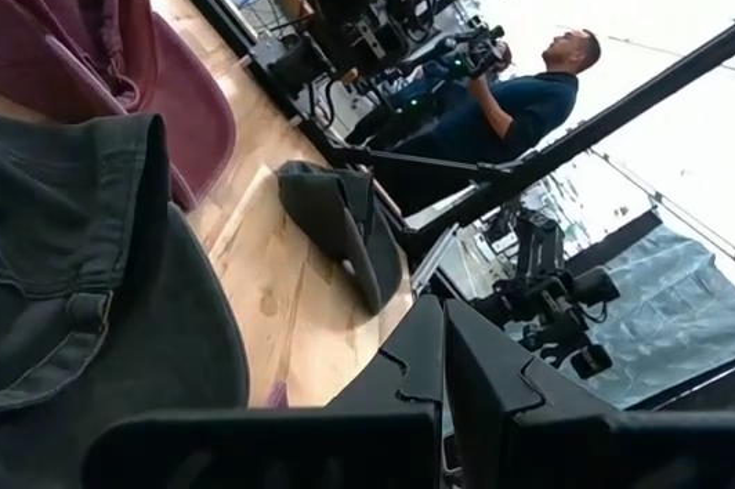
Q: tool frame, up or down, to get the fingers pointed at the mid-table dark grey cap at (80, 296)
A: Down.
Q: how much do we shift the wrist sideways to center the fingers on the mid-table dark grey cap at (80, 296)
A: Left: 170 millimeters.
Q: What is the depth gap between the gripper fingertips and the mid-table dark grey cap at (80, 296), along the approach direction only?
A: Around 94 millimeters.
